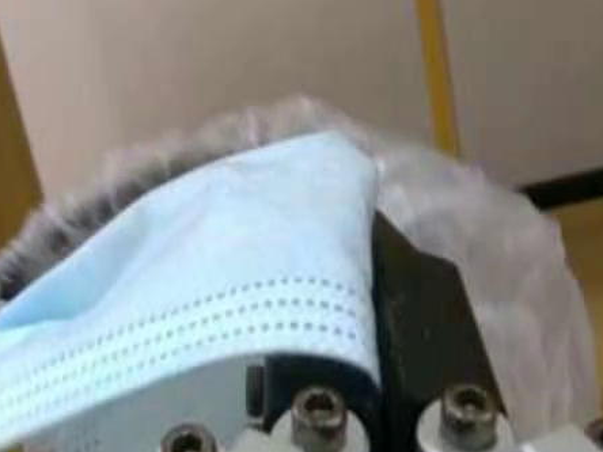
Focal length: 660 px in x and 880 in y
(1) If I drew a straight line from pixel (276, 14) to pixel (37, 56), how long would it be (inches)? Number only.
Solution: 19.8
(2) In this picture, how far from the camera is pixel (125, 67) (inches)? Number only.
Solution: 50.7
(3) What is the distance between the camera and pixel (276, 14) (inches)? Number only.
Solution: 47.2
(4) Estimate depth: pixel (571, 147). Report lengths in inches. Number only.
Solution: 45.1
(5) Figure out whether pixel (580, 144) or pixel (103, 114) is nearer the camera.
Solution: pixel (580, 144)
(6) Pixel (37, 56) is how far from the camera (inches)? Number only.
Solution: 52.0
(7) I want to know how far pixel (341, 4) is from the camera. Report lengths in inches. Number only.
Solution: 46.0
